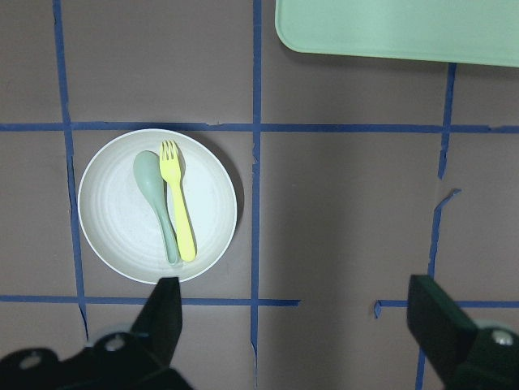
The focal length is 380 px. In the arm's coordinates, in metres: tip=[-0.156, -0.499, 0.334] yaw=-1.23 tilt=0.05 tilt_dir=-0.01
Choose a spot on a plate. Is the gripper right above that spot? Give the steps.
Plate: at (117, 219)
Going straight down, the gripper lands at: (277, 181)
Gap right in the image: about -0.208 m
Gap up in the image: about -0.047 m
Image right, in the arm's axes = (cos(yaw), sin(yaw)) = (cos(-1.23), sin(-1.23)) = (0.334, -0.942)
Image up, in the arm's axes = (-sin(yaw), cos(yaw)) = (0.942, 0.334)
Move = gap right * image right + gap up * image up = -0.208 * (0.334, -0.942) + (-0.047) * (0.942, 0.334) = (-0.114, 0.180) m
Target = tip + move = (-0.156, -0.499) + (-0.114, 0.180) = (-0.270, -0.319) m
Length of the move = sqrt((-0.114)^2 + 0.180^2) = 0.213 m
Lined up (within 0.02 m)? 0.213 >= 0.02, so no
